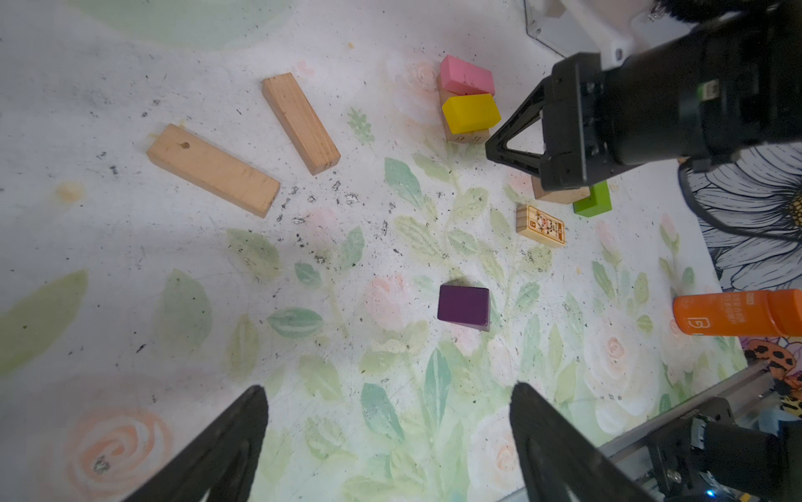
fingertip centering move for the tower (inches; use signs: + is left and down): [-3, -3]
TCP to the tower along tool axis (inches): 10
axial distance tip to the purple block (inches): 5
